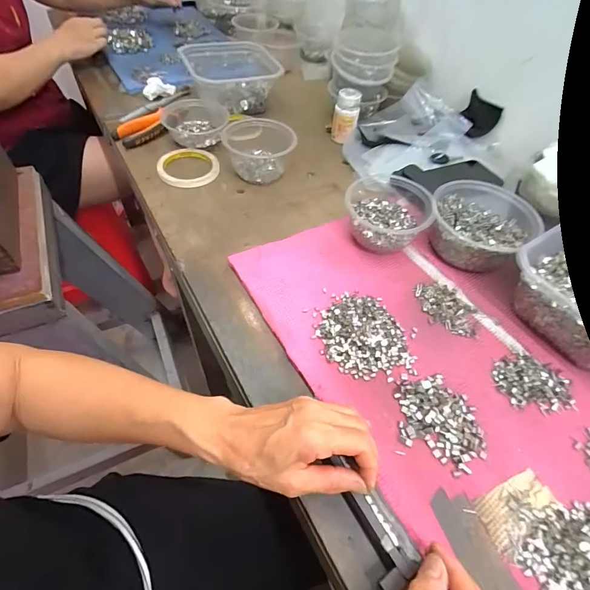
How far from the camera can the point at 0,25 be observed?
0.704m

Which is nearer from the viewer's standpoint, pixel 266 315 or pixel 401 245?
pixel 266 315

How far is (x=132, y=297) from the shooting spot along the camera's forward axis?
97.4 cm

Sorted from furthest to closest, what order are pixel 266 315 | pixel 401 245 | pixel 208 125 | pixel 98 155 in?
pixel 98 155
pixel 208 125
pixel 401 245
pixel 266 315

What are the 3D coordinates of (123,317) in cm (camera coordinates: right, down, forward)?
(-49.4, 6.5, 101.8)

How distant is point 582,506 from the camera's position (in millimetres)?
309

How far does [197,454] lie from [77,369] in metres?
0.135

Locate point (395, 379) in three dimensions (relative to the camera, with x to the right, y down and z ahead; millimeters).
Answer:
(106, 89, 373)

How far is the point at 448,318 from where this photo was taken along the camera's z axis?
0.422 meters

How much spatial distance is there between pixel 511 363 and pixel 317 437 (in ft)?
0.851

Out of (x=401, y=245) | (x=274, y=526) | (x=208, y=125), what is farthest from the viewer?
(x=208, y=125)

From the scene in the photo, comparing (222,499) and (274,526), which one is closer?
(222,499)

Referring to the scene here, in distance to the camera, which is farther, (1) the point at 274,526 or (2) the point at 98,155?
(2) the point at 98,155

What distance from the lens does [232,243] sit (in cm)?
48.7

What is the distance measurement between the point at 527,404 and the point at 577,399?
60 millimetres

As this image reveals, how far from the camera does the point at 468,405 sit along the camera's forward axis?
1.179ft

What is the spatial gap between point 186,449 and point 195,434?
0.60 inches

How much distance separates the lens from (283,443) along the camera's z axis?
0.260m

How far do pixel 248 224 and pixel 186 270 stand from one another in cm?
11.5

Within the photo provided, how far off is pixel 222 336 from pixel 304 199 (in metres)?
0.272

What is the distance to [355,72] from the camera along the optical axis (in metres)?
0.617

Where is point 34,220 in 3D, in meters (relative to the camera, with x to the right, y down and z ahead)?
(-0.403, -0.116, 0.546)

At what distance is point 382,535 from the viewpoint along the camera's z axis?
27.4 centimetres
